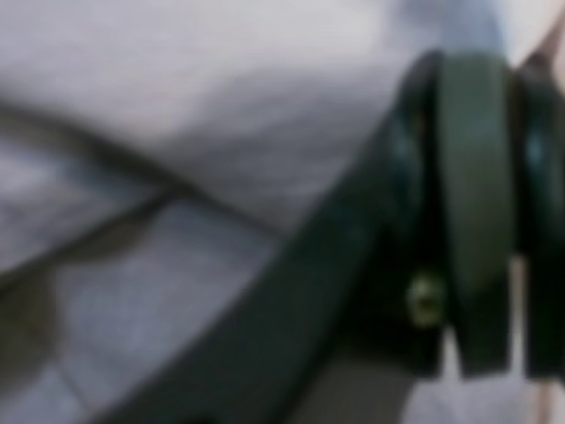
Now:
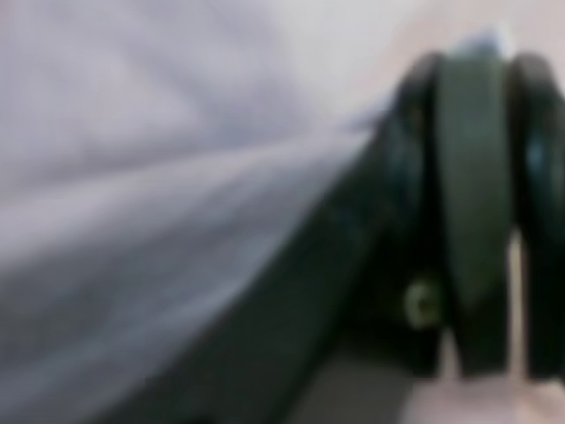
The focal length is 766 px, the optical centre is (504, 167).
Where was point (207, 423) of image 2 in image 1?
on the gripper
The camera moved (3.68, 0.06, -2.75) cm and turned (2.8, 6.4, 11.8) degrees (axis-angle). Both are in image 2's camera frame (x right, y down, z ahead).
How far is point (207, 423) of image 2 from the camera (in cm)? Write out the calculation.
In image 1: it moves with the camera, so can't triangulate
Depth ≈ 5.9 cm
